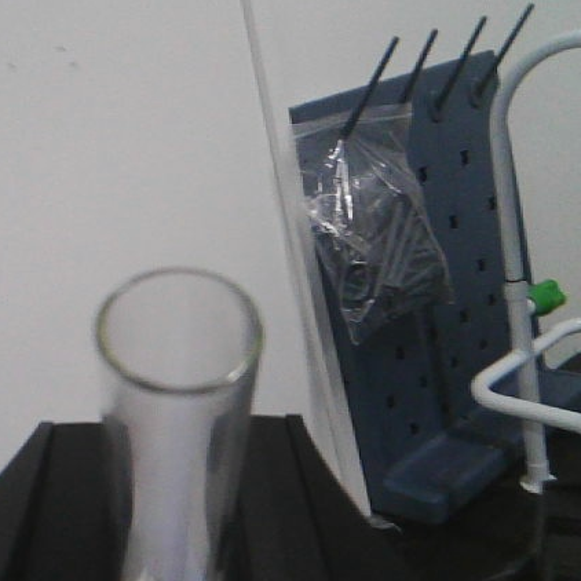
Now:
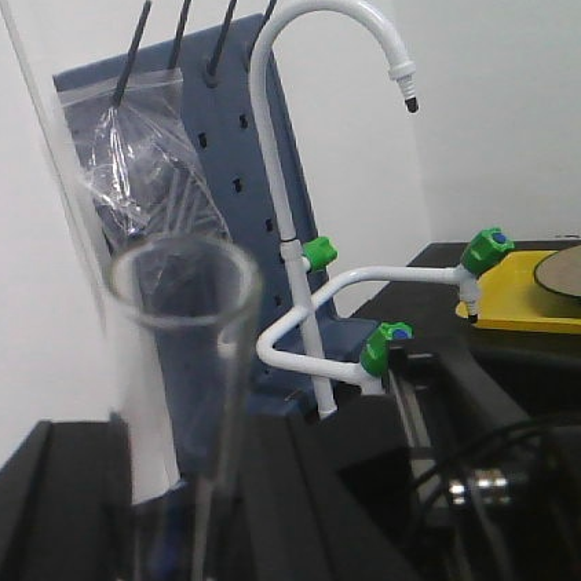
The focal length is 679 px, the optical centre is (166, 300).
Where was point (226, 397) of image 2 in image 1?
moved
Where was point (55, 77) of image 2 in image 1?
[291, 110]
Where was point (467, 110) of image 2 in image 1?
out of view
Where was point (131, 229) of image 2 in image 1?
[352, 258]
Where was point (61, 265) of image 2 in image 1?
[277, 286]
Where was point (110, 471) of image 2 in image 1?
on the gripper
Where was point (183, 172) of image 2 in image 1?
[406, 205]
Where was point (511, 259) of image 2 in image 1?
out of view
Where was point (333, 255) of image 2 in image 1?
[562, 300]
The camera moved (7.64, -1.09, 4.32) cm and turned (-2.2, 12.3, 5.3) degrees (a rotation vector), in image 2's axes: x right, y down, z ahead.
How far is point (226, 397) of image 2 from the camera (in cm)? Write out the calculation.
In image 1: it moved, so can't triangulate
Depth by eye ≈ 8.9 cm
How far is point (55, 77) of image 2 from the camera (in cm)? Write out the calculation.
In image 1: (291, 110)
Lens distortion: small
Without the rotation = (291, 110) rotated by (2.2, -12.3, -5.3) degrees = (125, 80)
Shift in x = 125 - 55 = 70 px
Pixels from centre = 125 - 166 = -41 px
Depth = (focal length · move right - pixels from centre · move ahead) / shift = (679 · 7.64 - (-41) · 4.32) / 70 = (5187.56 - (-177.12)) / 70 = 5364.68 / 70 = 76.6 cm
